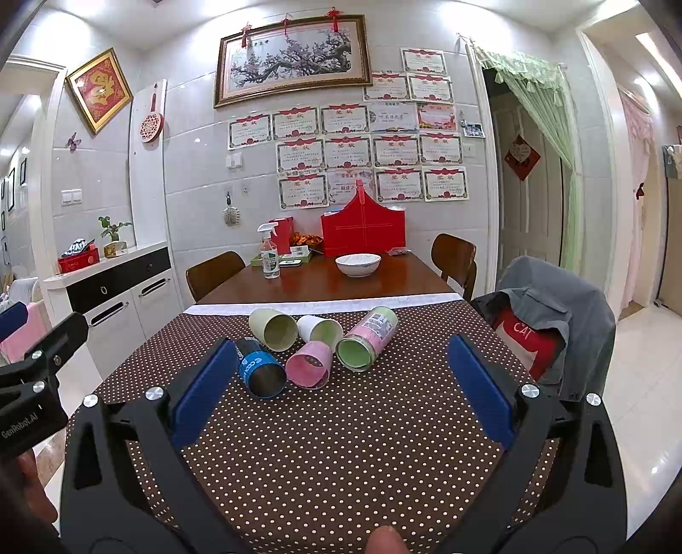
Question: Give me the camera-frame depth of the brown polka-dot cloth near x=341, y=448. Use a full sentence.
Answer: Looking through the camera, the brown polka-dot cloth near x=341, y=448 is about 0.27 m away.

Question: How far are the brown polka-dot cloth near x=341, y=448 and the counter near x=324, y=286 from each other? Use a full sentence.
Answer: The straight-line distance between the brown polka-dot cloth near x=341, y=448 and the counter near x=324, y=286 is 0.64 m.

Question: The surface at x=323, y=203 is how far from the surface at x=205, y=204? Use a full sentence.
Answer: The distance separating the surface at x=205, y=204 and the surface at x=323, y=203 is roughly 0.76 m.

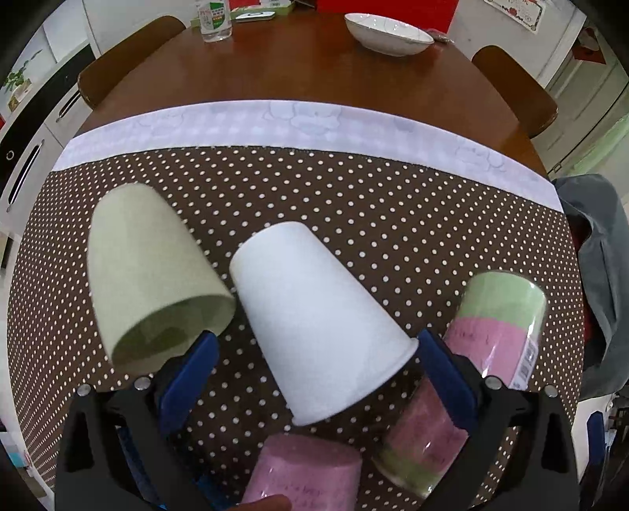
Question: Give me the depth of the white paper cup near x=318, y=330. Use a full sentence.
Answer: Looking through the camera, the white paper cup near x=318, y=330 is about 0.09 m away.

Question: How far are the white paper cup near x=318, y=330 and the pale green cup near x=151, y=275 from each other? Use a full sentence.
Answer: The straight-line distance between the white paper cup near x=318, y=330 and the pale green cup near x=151, y=275 is 0.07 m.

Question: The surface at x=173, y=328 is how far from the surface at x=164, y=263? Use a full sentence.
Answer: The distance separating the surface at x=164, y=263 and the surface at x=173, y=328 is roughly 0.06 m.

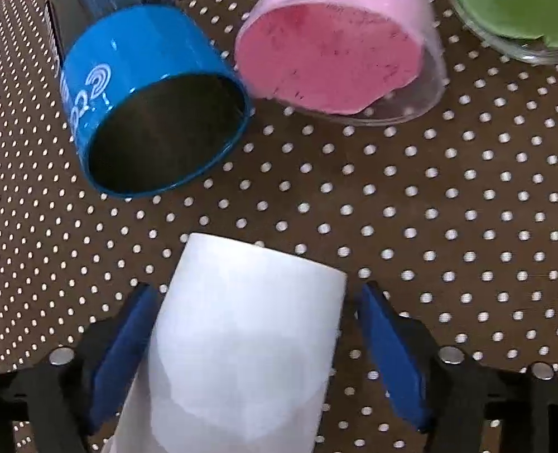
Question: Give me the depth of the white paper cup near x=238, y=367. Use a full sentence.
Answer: Looking through the camera, the white paper cup near x=238, y=367 is about 0.10 m away.

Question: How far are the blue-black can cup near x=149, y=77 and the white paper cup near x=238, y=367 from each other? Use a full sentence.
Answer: The straight-line distance between the blue-black can cup near x=149, y=77 and the white paper cup near x=238, y=367 is 0.10 m.

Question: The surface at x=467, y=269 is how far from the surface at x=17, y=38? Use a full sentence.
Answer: The distance separating the surface at x=17, y=38 and the surface at x=467, y=269 is roughly 0.40 m.

